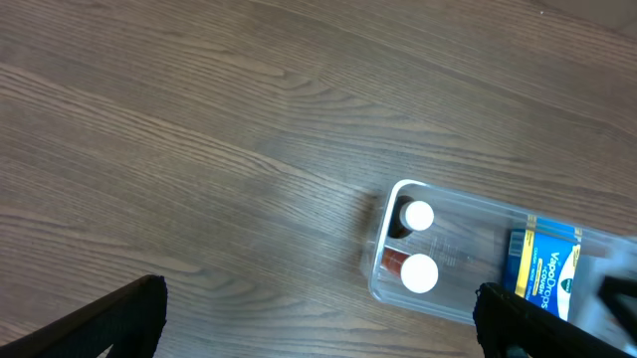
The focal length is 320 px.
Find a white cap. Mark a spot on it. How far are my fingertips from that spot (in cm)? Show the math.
Where the fingertips would meet: pixel (316, 294), depth ≈ 9.5 cm
White cap: pixel (419, 269), depth ≈ 29.1 cm
Forward = object depth − fingertip depth = 29.1 − 9.5 = 19.6 cm
Right of the fingertips ≈ 9.1 cm
Down from the fingertips ≈ 4.7 cm
Straight-line distance = √(forward² + right² + down²) = √(19.6² + 9.1² + 4.7²) = 22.1 cm
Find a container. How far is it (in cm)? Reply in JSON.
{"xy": [463, 242], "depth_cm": 44.3}
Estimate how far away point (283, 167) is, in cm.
42.9
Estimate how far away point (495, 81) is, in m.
0.48
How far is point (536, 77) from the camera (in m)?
0.49
